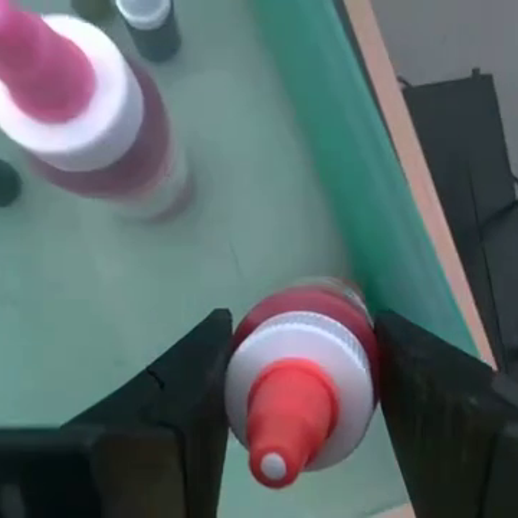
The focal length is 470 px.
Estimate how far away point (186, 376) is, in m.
0.07
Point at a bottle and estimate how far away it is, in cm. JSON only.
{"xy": [302, 366], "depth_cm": 7.9}
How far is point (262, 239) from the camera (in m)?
0.18
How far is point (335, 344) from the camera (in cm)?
8.0
